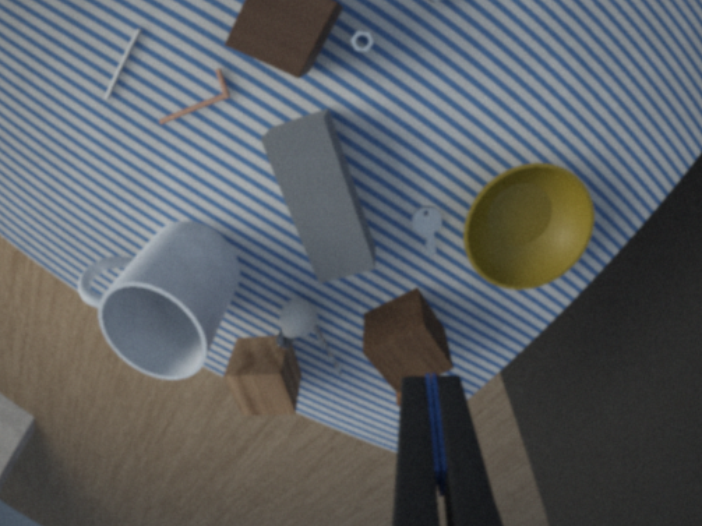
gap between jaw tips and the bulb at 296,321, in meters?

0.225 meters

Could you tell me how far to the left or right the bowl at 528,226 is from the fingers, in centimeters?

9.6 centimeters to the right

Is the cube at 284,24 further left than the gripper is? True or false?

True

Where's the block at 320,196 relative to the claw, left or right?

Left

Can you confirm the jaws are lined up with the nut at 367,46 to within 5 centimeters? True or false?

False

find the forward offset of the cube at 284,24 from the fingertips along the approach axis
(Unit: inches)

6.1 inches

